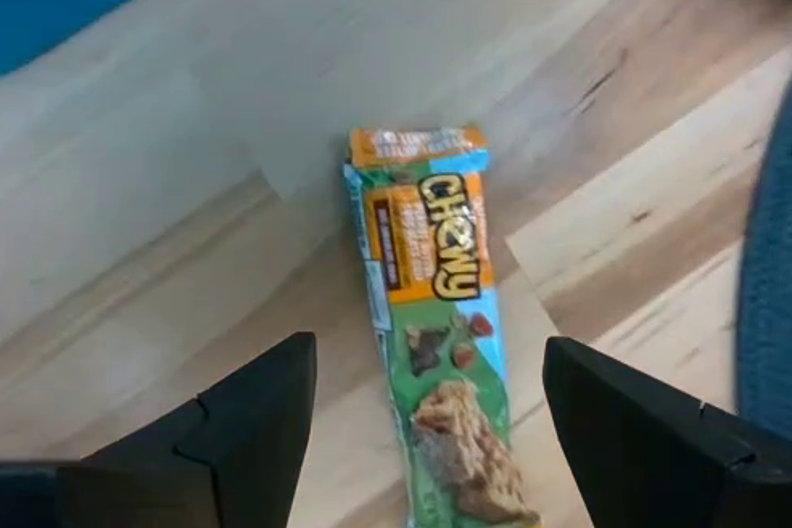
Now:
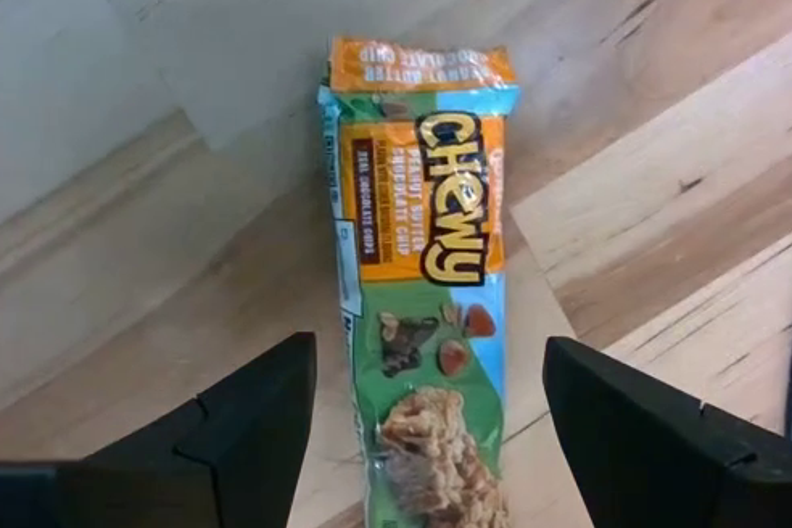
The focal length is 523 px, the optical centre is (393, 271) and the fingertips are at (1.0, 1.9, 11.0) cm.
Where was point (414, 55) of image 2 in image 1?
[410, 135]
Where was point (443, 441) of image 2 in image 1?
[464, 422]
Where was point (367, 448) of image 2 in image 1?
[405, 435]
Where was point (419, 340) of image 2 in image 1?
[436, 345]
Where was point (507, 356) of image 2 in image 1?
[506, 351]
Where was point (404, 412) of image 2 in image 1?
[431, 402]
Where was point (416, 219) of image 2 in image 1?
[425, 254]
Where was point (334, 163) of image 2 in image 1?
[360, 219]
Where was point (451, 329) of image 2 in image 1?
[459, 333]
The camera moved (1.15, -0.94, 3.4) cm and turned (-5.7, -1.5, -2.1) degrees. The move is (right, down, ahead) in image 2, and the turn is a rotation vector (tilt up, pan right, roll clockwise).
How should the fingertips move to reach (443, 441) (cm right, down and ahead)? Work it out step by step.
Match in image 1: (464, 422)
Lens distortion: small
Corrected for the turn = (464, 422) rotated by (5.7, 1.5, 2.1) degrees = (472, 370)
Disparity in y = 370 - 441 = -71 px
Pixels from centre = 370 - 271 = 99 px
Depth = (focal length · move down - pixels from centre · move ahead) / disparity = (523 · (-0.94) - 99 · 3.4) / (-71) = (-491.62 - 336.6) / (-71) = -828.22 / (-71) = 11.7 cm
Right of the camera = (x - centre x) · depth / focal length = (443 - 393) · 11.7 / 523 = 1.1 cm
Down from the camera = (y - centre y) · depth / focal length = (441 - 271) · 11.7 / 523 = 3.8 cm
Offset = (right, down, depth) - fingertips = (1.1, 3.8, 11.7) - (1.0, 1.9, 11.0) = (0.1, 1.9, 0.7) cm
If I closed now, would that point be between the fingertips? no
